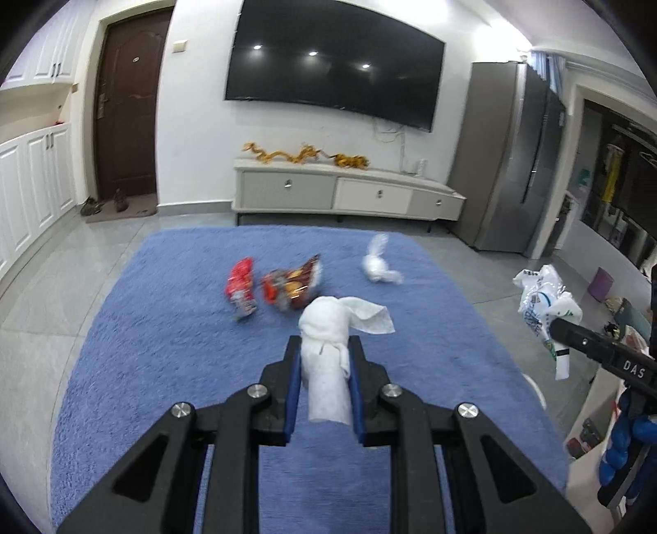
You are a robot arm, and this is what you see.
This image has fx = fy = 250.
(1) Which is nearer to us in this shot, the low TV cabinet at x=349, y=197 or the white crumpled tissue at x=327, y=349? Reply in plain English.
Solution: Looks like the white crumpled tissue.
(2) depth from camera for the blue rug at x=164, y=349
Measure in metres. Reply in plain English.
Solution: Its depth is about 0.235m.
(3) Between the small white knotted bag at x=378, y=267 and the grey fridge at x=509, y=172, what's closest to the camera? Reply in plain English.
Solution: Pretty sure it's the small white knotted bag.
